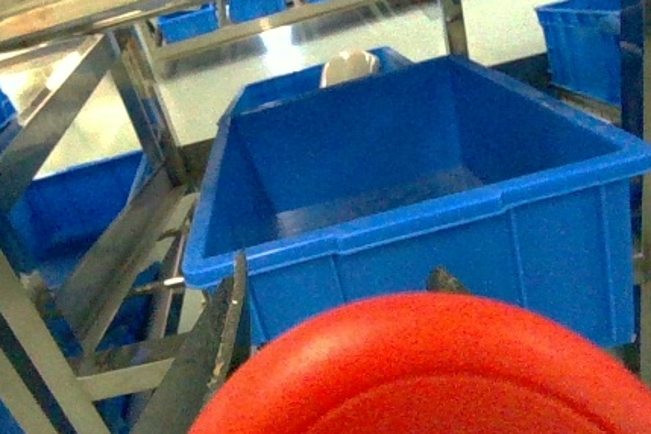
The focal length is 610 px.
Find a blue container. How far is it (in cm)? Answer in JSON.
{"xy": [519, 217], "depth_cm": 43.7}
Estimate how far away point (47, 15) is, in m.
0.493
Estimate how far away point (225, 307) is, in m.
0.101
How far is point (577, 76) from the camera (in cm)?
114.0
